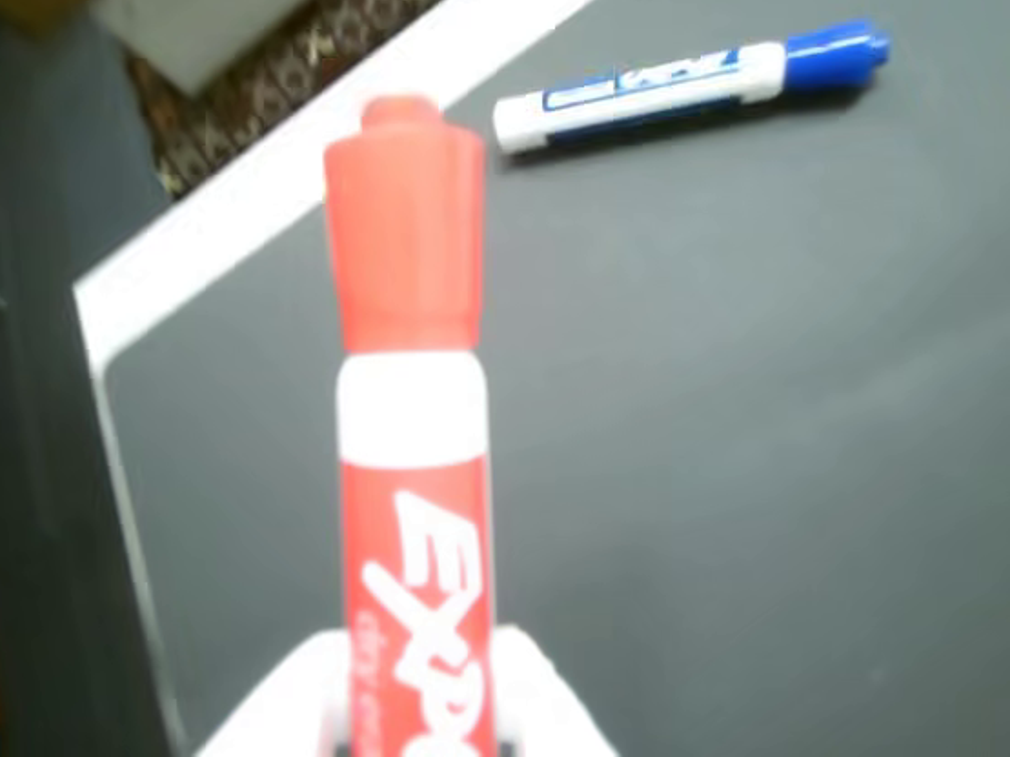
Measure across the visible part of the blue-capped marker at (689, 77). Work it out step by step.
True span ≈ 1.8 cm
Edges: (686, 59), (696, 111)
Span in the image = √((696 - 686)² + (111 - 59)²) = 53 px
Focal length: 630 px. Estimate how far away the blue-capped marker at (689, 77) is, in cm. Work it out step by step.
Depth = focal length × true span / span in the image = 630 × 1.8 / 53 = 21.4 cm
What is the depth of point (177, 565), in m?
0.28
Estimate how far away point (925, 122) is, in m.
0.19
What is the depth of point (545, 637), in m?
0.20
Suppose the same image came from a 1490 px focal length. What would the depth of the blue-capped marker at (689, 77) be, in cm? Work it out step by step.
Depth = focal length × true span / span in the image = 1490 × 1.8 / 53 = 50.6 cm
